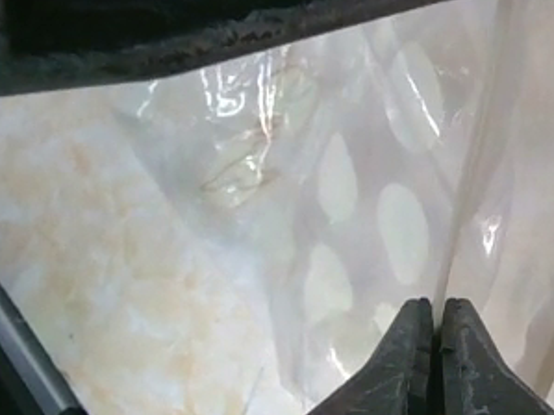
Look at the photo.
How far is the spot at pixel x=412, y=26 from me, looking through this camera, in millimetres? Approx. 316 mm.
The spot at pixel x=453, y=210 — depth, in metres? Approx. 0.284 m.
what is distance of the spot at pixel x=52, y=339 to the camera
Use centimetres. Approx. 37.9 cm.
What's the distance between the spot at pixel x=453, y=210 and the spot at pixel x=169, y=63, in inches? Approx. 8.6 in.
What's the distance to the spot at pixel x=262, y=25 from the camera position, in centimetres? Approx. 8.2 cm.
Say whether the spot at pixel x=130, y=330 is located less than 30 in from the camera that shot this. Yep.
